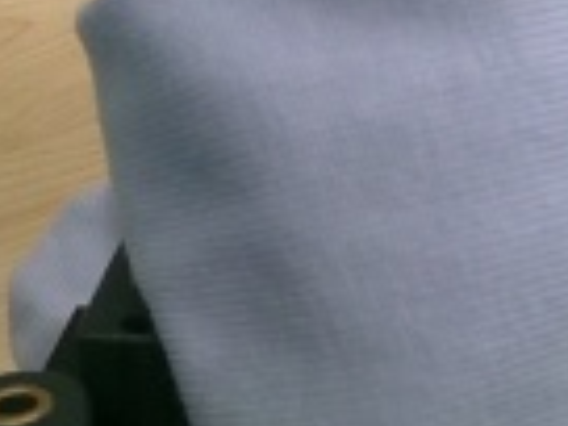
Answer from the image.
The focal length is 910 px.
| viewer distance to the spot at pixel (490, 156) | 6.3 centimeters |
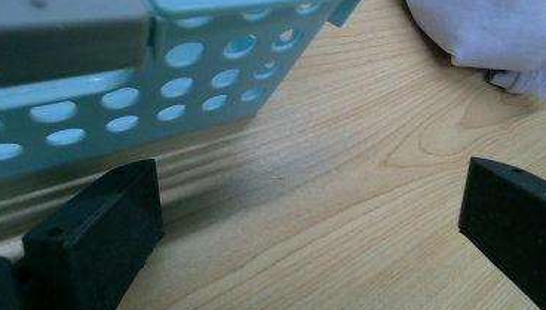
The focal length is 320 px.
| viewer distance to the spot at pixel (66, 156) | 10.0 centimeters |
